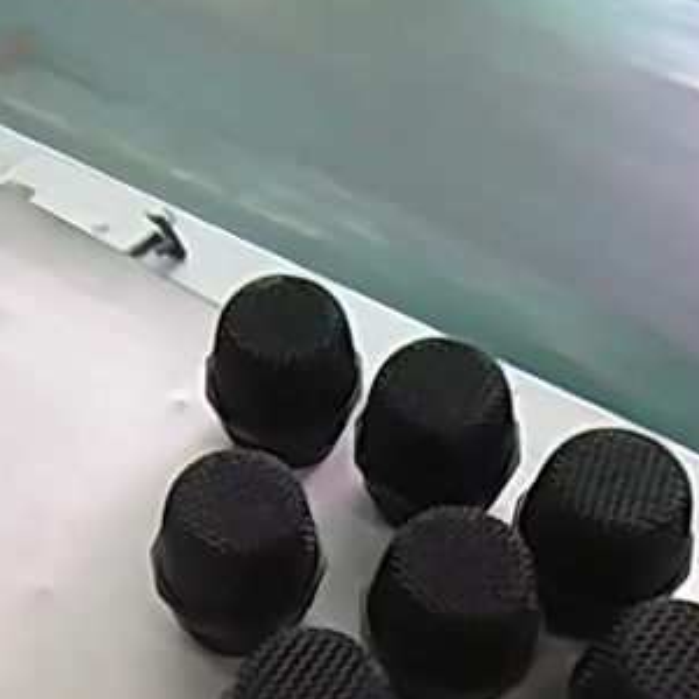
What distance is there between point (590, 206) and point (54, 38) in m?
0.264

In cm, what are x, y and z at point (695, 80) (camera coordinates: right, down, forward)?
(14.5, -11.4, 59.5)

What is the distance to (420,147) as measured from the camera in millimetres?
556

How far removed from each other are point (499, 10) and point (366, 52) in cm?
6.6

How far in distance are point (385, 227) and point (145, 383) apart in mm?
122

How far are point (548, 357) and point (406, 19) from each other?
0.197m

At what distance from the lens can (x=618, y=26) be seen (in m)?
0.615

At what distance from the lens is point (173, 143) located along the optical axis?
1.788 ft

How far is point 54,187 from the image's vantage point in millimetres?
515

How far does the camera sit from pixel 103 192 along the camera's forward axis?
50.9 centimetres

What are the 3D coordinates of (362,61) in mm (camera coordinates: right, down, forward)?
(4, -126, 593)

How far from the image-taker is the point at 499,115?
0.575 meters

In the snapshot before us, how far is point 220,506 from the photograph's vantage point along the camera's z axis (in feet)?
1.188

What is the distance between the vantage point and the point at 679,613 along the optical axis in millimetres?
345

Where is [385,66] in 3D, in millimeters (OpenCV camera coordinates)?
(14, -123, 591)

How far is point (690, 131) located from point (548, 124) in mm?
57

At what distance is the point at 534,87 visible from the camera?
0.588 metres

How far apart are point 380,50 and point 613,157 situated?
4.48 inches
